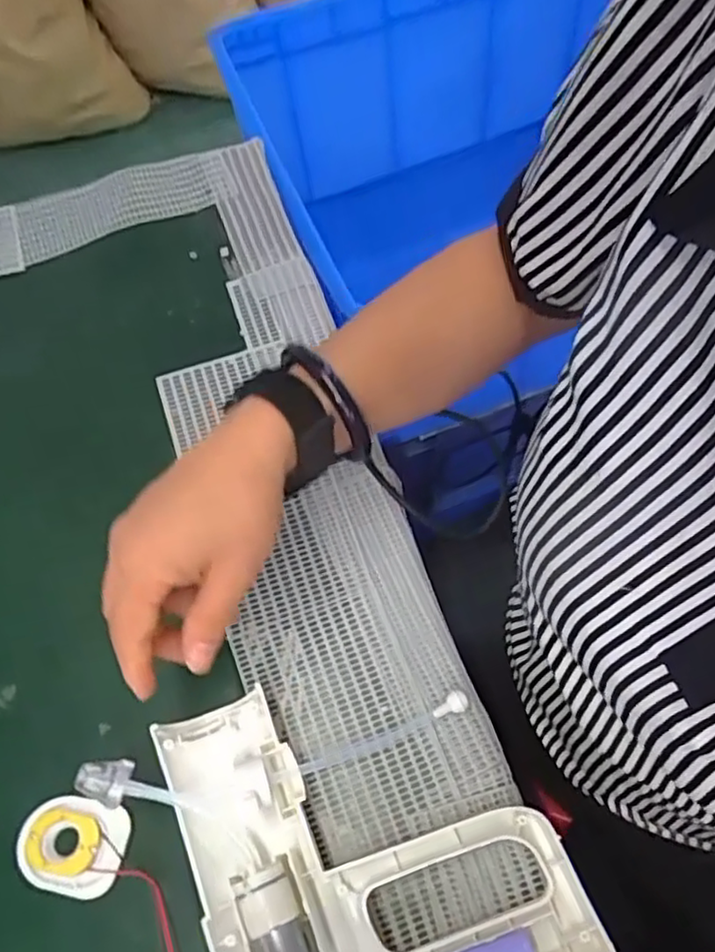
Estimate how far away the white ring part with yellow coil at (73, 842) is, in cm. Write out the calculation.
Edges: (18, 833), (123, 859)
True span ≈ 6.1 cm
Apparent span = √((123 - 18)² + (859 - 833)²) = 108 px
Focal length ≈ 670 px
Distance from the camera = focal length × true span / apparent span = 670 × 6.1 / 108 = 37.8 cm
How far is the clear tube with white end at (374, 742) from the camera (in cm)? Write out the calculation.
Edges: (302, 775), (467, 699)
True span ≈ 10.5 cm
Apparent span = √((467 - 302)² + (775 - 699)²) = 182 px
Distance from the camera = focal length × true span / apparent span = 670 × 10.5 / 182 = 38.7 cm
